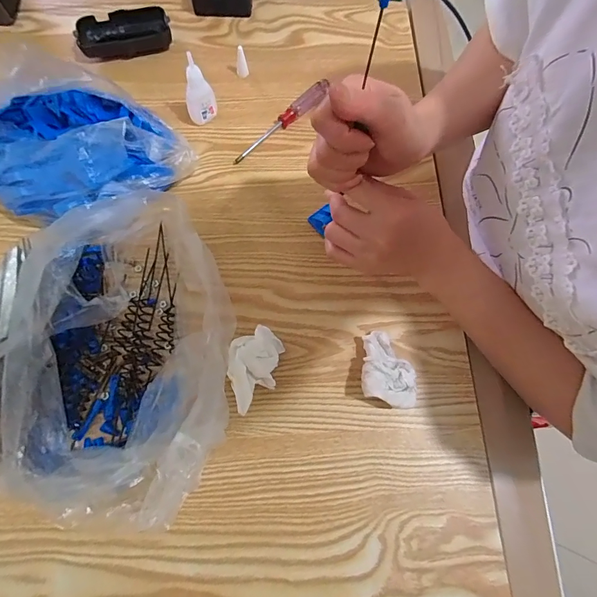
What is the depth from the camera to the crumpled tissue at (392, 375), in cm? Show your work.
Opposite edges: (387, 335), (387, 404)
True size across the line of sight ~ 6.4 cm
Size in pixels = 404 - 335 = 69 px
Focal length ~ 370 px
Depth = focal length * true size / size in pixels = 370 * 6.4 / 69 = 34.3 cm
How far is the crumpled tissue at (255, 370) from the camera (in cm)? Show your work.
Opposite edges: (264, 325), (240, 415)
True size across the line of sight ~ 8.5 cm
Size in pixels = sqrt((264 - 240)**2 + (415 - 325)**2) = 93 px
Depth = focal length * true size / size in pixels = 370 * 8.5 / 93 = 33.8 cm
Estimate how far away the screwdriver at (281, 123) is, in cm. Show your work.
Opposite edges: (233, 162), (330, 83)
True size across the line of sight ~ 14.7 cm
Size in pixels = sqrt((330 - 233)**2 + (162 - 83)**2) = 125 px
Depth = focal length * true size / size in pixels = 370 * 14.7 / 125 = 43.5 cm
